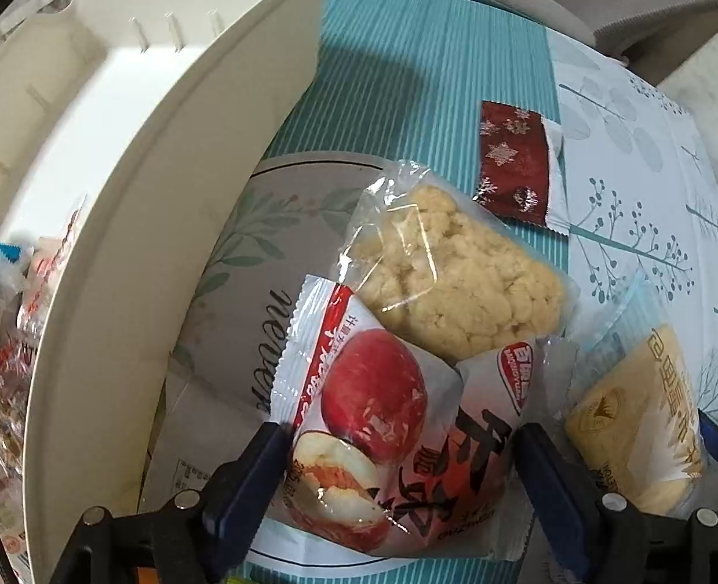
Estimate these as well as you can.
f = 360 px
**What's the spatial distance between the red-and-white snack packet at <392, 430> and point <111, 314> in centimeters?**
Approximately 9 cm

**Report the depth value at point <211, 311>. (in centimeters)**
Approximately 15 cm

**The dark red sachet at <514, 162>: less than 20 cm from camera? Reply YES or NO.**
YES

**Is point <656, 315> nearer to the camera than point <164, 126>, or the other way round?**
Point <164, 126>

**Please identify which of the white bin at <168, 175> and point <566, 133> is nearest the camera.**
The white bin at <168, 175>

